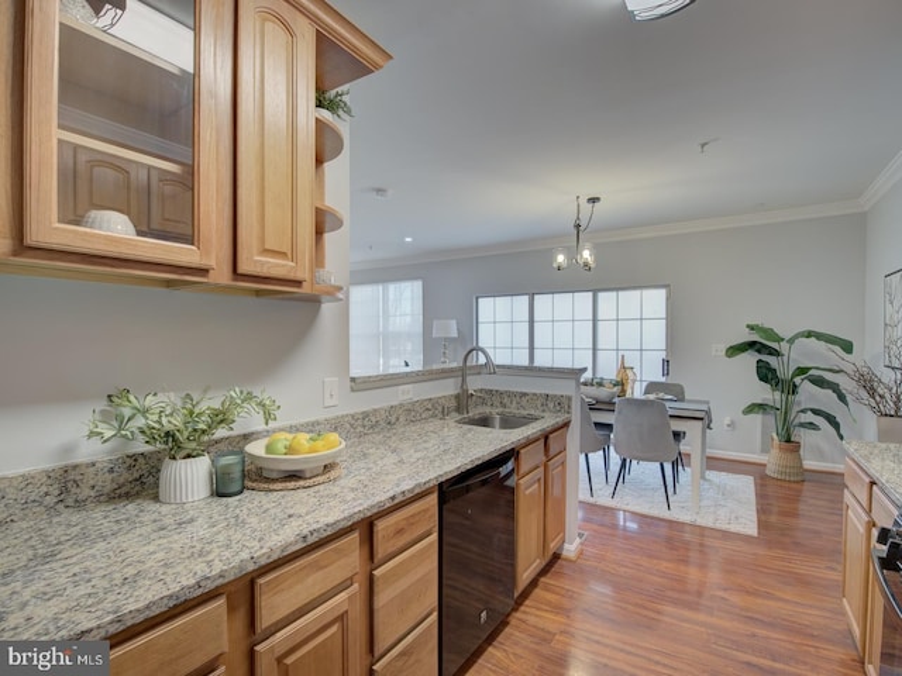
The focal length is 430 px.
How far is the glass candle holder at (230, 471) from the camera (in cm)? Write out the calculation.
Edge pixels: (228, 450), (228, 497)
True span ~ 14.2 cm
Apparent span = 497 - 450 = 47 px
Distance = focal length * true span / apparent span = 430 * 14.2 / 47 = 129.9 cm
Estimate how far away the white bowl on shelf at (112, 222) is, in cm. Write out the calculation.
Edge pixels: (81, 221), (136, 230)
True span ~ 13.1 cm
Apparent span = sqrt((136 - 81)**2 + (230 - 221)**2) = 56 px
Distance = focal length * true span / apparent span = 430 * 13.1 / 56 = 100.6 cm
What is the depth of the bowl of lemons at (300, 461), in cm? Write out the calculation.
Edge pixels: (243, 450), (345, 446)
True span ~ 33.6 cm
Apparent span = sqrt((345 - 243)**2 + (450 - 446)**2) = 102 px
Distance = focal length * true span / apparent span = 430 * 33.6 / 102 = 141.6 cm
